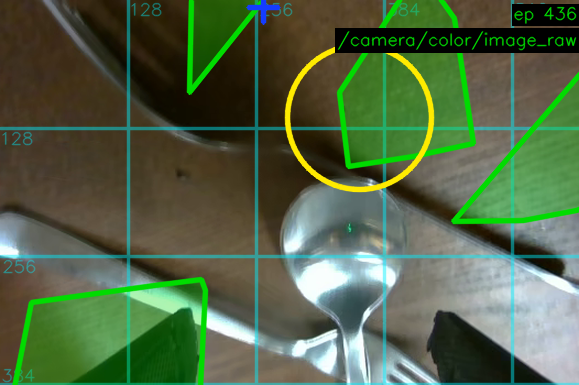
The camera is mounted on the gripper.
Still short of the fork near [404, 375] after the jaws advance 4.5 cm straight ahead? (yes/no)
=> No
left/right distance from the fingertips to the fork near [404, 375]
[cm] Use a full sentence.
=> I need to move sideways to line up with the fork near [404, 375], and the move is 3.9 cm to the right.
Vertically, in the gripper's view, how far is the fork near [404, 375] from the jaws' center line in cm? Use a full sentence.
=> In the gripper's frame, the fork near [404, 375]'s up/down displacement from the approach line is 5.9 cm down.
